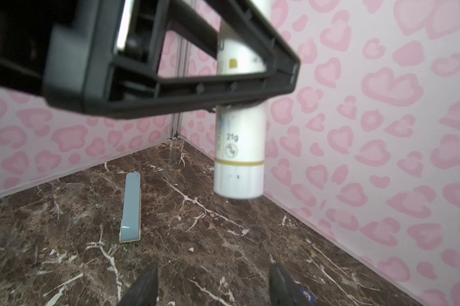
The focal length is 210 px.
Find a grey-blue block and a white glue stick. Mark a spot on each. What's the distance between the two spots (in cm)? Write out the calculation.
Grey-blue block: at (130, 234), depth ≈ 40.6 cm
White glue stick: at (241, 121), depth ≈ 8.9 cm
Gap across the image ≈ 25.2 cm
Depth gap = 40.6 − 8.9 = 31.7 cm
Total distance = √(gap across the image² + depth gap²) = √(25.2² + 31.7²) = 40.5 cm
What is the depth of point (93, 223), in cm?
44.6
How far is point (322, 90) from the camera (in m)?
0.507
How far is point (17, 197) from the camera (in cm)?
46.3
